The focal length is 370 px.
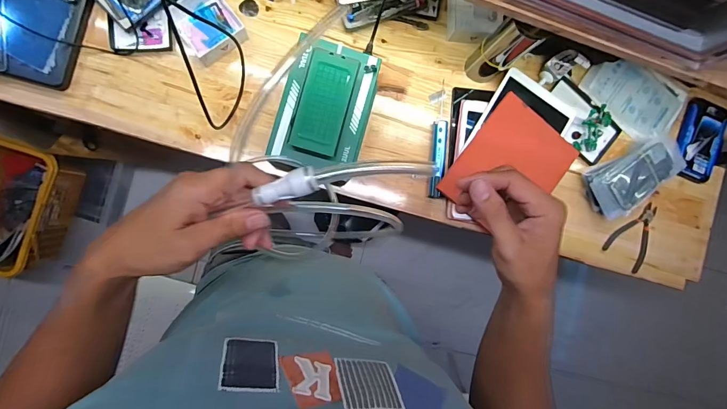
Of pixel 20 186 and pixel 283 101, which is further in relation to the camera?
pixel 20 186

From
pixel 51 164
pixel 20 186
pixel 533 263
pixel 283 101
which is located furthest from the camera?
pixel 20 186

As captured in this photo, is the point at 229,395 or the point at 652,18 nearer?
the point at 229,395

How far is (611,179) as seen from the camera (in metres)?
0.725

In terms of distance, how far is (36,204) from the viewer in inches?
37.44

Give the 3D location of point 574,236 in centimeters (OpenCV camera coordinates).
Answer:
(44.9, 6.9, 78.2)

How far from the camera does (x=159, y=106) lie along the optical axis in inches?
26.78

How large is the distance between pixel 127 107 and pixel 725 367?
6.969 ft

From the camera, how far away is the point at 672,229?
77.9cm

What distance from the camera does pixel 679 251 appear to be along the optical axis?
30.74 inches

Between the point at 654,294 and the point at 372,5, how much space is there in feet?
6.203

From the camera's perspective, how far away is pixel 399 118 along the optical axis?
74.0 centimetres

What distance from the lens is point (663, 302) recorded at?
1.695 metres

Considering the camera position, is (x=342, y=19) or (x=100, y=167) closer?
(x=342, y=19)

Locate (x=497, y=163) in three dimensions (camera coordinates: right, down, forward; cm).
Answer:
(26.7, -8.3, 73.4)

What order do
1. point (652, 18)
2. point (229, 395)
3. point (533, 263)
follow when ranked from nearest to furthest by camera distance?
point (229, 395)
point (533, 263)
point (652, 18)

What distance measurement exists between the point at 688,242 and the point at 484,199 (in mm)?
764

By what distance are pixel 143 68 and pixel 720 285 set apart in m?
2.136

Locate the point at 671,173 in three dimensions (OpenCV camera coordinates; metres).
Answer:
(0.612, -0.062, 0.729)

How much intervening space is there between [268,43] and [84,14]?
31.8 centimetres

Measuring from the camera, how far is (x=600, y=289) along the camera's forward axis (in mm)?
1983

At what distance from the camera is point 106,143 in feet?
3.325

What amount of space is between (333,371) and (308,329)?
0.161 ft
